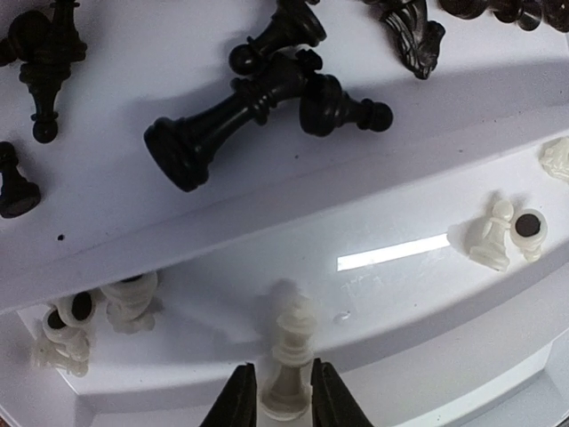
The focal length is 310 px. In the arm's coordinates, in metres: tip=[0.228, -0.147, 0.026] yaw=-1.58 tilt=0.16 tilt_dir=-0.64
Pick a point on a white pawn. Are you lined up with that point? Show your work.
White pawn: pixel (489, 253)
Where the gripper would land: (281, 360)
Offset right in the picture: about 0.072 m
Offset up in the picture: about 0.039 m
Picture right, in the arm's axes = (cos(yaw), sin(yaw)) = (cos(-1.58), sin(-1.58)) = (-0.009, -1.000)
Picture up, in the arm's axes = (-sin(yaw), cos(yaw)) = (1.000, -0.009)
Move = offset right * picture right + offset up * picture up = 0.072 * (-0.009, -1.000) + 0.039 * (1.000, -0.009) = (0.038, -0.072) m
New position = tip + move = (0.228, -0.147) + (0.038, -0.072) = (0.266, -0.219) m
Distance to move = sqrt(0.038^2 + (-0.072)^2) = 0.081 m
Lined up (within 0.02 m)? 0.081 >= 0.02, so no
